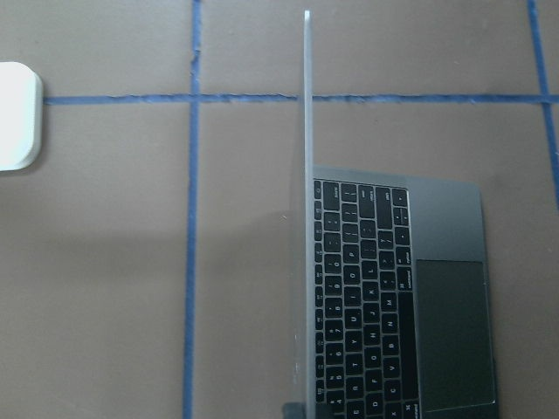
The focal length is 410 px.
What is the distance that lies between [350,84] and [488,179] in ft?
0.597

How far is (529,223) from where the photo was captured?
42.7 cm

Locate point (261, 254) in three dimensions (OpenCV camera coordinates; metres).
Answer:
(-0.019, 0.044, 0.423)

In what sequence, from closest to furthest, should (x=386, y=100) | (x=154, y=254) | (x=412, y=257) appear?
(x=412, y=257), (x=154, y=254), (x=386, y=100)

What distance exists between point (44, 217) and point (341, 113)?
1.117 ft

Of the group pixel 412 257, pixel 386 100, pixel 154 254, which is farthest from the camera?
pixel 386 100

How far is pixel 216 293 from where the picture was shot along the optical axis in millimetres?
417

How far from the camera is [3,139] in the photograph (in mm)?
434

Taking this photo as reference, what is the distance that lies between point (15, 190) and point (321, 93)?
351 mm

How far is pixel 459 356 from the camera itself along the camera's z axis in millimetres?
384

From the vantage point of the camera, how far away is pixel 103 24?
47.7cm

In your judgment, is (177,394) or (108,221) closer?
(177,394)

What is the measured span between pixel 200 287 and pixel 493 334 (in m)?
0.300

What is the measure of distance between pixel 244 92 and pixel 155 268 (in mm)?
215

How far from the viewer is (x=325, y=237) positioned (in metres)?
0.374

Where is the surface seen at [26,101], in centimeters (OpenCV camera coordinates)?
(-27.6, -12.0, 44.0)

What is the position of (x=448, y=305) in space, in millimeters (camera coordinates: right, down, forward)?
(163, 91, 392)

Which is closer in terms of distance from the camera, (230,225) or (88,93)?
(230,225)

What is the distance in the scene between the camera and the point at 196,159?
17.38 inches

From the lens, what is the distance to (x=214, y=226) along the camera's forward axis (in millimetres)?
429

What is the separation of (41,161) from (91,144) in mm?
57

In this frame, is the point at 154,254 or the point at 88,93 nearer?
the point at 154,254

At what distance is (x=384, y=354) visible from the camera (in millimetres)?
363
